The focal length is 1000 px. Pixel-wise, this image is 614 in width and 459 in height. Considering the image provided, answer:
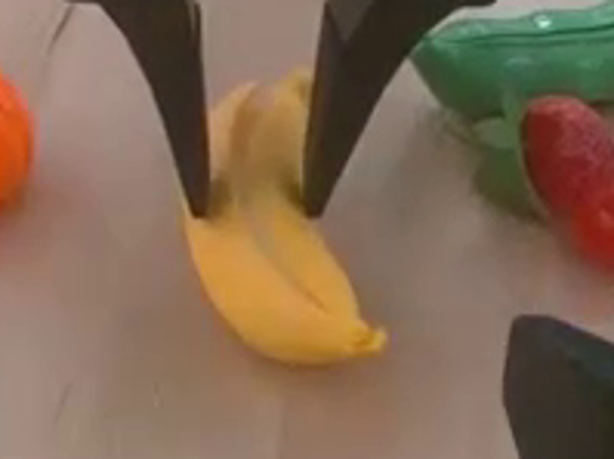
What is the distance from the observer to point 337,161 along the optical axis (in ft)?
0.88

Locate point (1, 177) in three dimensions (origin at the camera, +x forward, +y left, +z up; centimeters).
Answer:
(29.6, 9.3, 1.6)

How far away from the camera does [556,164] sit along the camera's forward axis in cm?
29.1

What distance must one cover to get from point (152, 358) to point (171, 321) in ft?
0.04

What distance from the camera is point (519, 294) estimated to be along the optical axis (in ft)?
0.95

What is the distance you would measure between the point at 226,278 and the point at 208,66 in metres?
0.11

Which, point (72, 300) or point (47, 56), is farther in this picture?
point (47, 56)

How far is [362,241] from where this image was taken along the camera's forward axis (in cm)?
30.2

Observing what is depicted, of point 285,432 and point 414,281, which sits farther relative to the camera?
point 414,281

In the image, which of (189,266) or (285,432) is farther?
(189,266)

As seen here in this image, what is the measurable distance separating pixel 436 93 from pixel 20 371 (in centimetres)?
15.1

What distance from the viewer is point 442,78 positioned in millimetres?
313

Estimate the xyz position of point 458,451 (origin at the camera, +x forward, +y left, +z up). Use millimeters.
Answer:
(258, -36, -55)

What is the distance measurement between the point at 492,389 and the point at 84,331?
11.1 centimetres

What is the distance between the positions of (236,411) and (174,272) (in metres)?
0.05

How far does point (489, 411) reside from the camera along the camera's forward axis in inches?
10.44

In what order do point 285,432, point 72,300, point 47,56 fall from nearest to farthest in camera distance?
point 285,432, point 72,300, point 47,56

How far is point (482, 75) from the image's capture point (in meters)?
0.31

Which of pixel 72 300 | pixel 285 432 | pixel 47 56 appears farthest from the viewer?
pixel 47 56

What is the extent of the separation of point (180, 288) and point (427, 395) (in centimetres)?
7.6

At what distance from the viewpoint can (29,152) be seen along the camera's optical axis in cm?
30.7

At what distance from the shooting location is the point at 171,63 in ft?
0.80

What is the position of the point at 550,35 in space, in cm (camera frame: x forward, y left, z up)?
(31.6, -7.2, 5.9)
